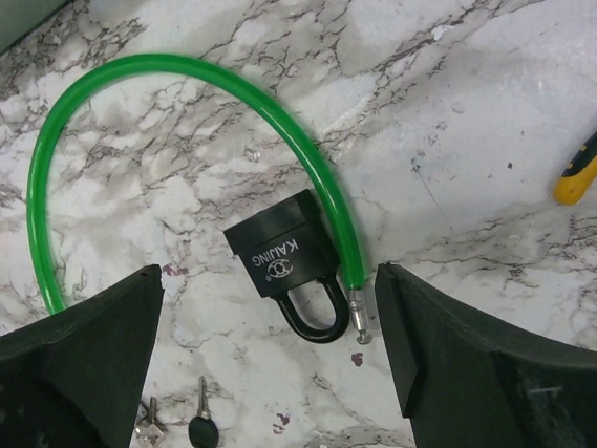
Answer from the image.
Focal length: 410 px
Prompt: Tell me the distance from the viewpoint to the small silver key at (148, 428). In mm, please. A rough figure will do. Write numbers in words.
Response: three hundred fifty-five millimetres

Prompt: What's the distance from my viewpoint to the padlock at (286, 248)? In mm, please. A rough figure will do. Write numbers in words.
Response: two hundred twenty-nine millimetres

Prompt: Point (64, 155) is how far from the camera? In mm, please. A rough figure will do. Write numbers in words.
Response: three hundred thirty-one millimetres

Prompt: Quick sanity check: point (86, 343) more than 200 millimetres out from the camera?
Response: no

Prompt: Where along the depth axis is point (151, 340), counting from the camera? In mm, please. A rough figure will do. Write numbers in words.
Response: one hundred thirty-seven millimetres

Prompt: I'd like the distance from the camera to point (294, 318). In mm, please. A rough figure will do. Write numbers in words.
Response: two hundred fifty-four millimetres

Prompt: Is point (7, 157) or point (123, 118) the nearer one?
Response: point (123, 118)

